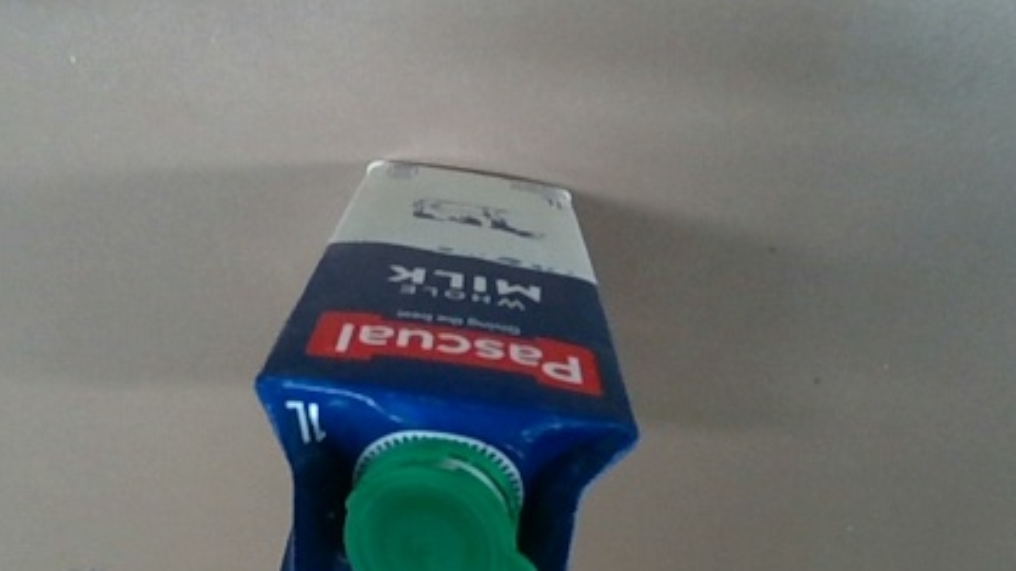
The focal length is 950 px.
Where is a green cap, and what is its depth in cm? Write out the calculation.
Position in the image: (438, 535)
Edge pixels: (347, 505), (529, 557)
Span in pixels = √((529 − 347)² + (557 − 505)²) = 189 px
Actual span ≈ 3.3 cm
Distance from the camera = focal length × actual span / span in pixels = 950 × 3.3 / 189 = 16.6 cm
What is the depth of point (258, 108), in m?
0.341
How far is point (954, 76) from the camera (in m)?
0.330
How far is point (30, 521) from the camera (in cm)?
40.2
